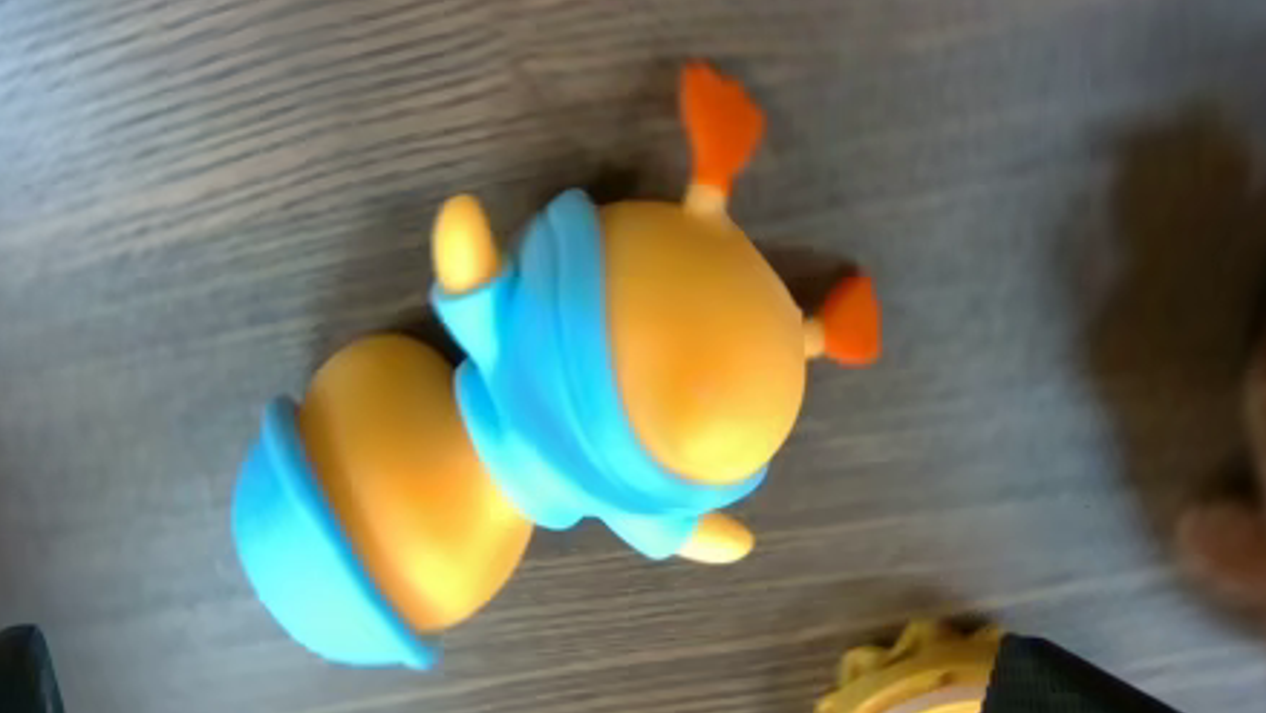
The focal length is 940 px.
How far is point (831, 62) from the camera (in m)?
0.157
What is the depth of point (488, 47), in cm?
15.9
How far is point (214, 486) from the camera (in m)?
0.198
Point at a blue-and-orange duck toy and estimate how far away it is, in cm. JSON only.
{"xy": [609, 417], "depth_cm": 13.3}
